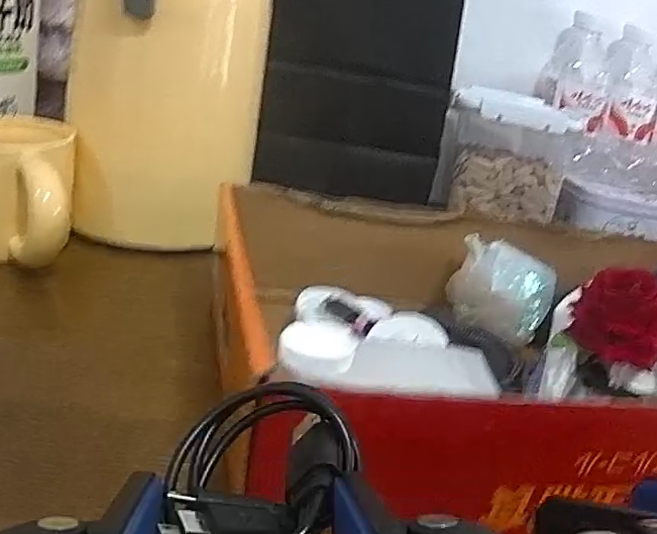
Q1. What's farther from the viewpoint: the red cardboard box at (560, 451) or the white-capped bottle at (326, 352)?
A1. the white-capped bottle

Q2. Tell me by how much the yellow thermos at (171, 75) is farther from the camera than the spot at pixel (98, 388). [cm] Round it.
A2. about 13 centimetres

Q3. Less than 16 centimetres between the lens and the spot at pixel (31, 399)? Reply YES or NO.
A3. NO

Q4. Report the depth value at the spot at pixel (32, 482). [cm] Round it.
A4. about 26 centimetres

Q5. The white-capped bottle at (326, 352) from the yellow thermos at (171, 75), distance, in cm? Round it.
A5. about 26 centimetres

